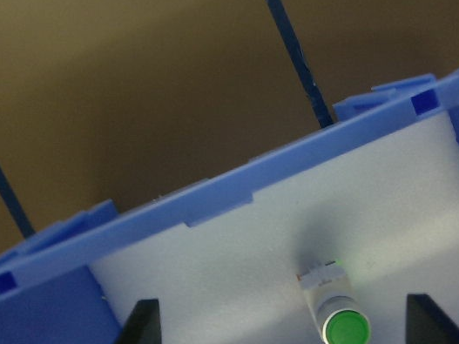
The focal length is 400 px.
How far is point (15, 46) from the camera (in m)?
0.288
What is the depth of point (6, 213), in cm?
29.9
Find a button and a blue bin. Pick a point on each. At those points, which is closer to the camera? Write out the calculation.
Button: pixel (340, 318), depth ≈ 25.8 cm
Blue bin: pixel (231, 199), depth ≈ 17.2 cm
Compare the depths: 17.2 < 25.8
Closer: blue bin
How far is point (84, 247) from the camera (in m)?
0.176
